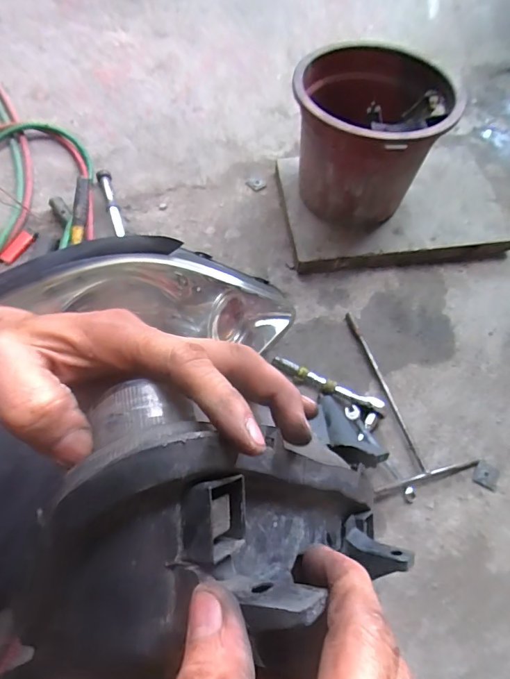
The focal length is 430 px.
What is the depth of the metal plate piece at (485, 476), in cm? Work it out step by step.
Edges: (474, 468), (497, 481)
Real size ~ 3.9 cm
Apparent size = sqrt((497 - 474)**2 + (481 - 468)**2) = 26 px
Depth = focal length * real size / apparent size = 430 * 3.9 / 26 = 64.5 cm
